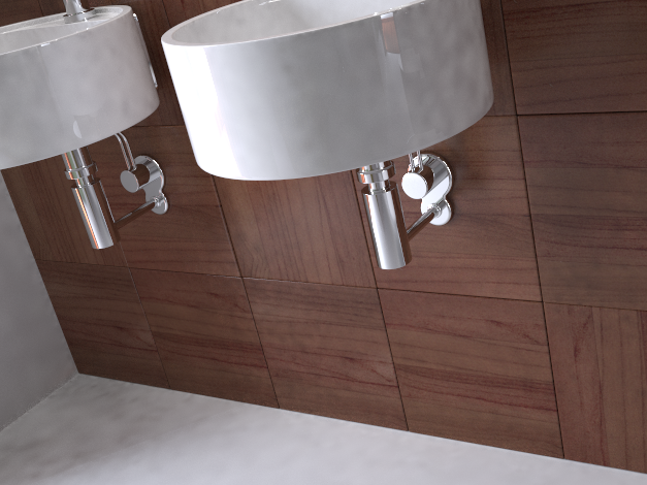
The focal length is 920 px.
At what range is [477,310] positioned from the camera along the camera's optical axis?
5.06 ft

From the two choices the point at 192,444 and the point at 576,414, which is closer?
the point at 576,414

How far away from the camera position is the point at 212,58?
1.06 metres

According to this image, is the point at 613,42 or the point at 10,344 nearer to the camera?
the point at 613,42

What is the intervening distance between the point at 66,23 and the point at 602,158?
97cm

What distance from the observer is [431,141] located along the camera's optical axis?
1.09 m

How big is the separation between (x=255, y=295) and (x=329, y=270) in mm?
210

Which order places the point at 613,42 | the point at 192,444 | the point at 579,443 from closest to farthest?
the point at 613,42, the point at 579,443, the point at 192,444

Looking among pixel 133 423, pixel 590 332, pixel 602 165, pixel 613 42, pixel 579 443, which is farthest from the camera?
pixel 133 423

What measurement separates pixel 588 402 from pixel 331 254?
0.52 metres

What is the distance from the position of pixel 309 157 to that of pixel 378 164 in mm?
254

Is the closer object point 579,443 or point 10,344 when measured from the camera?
point 579,443

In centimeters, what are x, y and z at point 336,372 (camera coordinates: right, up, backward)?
(3, -26, -180)

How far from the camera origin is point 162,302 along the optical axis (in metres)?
2.00

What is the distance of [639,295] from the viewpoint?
1363 mm

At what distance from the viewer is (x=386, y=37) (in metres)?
1.03

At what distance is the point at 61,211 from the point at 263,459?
2.36 ft

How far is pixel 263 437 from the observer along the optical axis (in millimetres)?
1869

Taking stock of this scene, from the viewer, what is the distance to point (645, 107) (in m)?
1.23

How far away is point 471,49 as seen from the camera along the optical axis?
1111 millimetres

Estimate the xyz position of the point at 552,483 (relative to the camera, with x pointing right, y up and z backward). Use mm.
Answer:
(391, -412, -1539)

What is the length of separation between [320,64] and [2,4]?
1075mm

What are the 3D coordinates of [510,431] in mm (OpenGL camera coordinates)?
(336, -340, -1624)
